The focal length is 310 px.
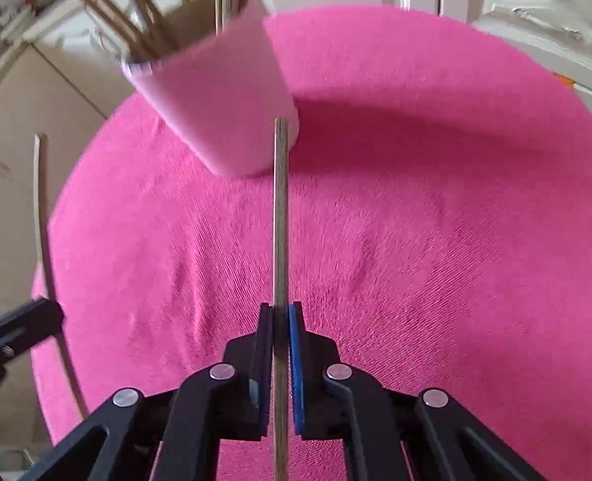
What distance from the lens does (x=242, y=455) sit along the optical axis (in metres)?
0.148

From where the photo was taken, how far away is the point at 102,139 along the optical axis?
27.8 centimetres

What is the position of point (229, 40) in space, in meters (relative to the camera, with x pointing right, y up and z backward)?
(-0.030, 0.093, -0.119)

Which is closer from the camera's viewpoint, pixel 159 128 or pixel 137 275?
pixel 137 275

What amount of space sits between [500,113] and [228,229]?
0.221 meters

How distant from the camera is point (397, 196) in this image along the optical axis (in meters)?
0.182

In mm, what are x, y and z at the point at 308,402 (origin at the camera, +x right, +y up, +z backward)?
(4, -41, -71)

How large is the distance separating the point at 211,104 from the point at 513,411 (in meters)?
0.240

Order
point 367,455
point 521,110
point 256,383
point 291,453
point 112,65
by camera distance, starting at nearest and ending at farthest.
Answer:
point 367,455, point 256,383, point 291,453, point 521,110, point 112,65

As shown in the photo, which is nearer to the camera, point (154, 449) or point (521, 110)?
point (154, 449)

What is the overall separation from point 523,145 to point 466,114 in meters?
0.049

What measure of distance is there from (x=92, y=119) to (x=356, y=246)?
1306mm

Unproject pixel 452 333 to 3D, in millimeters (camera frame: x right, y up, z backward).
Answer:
(86, -51, -149)

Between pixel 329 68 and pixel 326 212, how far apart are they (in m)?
0.135

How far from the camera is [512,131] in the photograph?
0.579 feet

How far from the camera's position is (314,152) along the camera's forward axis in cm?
20.6

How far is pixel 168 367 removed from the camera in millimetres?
177

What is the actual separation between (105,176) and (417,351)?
0.967 feet

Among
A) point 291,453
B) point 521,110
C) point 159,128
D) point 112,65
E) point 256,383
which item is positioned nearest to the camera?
point 256,383

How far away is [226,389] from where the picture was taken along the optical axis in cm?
7.3

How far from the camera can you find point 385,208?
18.1 cm

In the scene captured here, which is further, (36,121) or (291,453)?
(36,121)

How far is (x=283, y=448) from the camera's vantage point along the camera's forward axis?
0.107 meters
